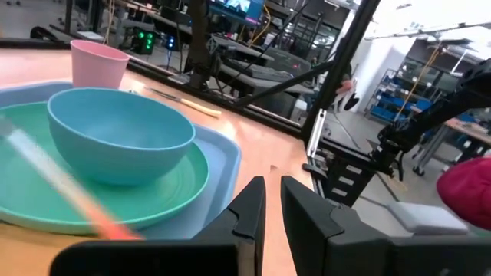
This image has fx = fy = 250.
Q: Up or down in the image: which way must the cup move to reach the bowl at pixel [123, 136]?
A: down
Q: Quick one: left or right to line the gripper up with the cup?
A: left
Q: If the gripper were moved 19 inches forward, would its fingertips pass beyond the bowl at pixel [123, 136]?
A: yes
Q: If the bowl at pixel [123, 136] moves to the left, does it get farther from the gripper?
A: yes
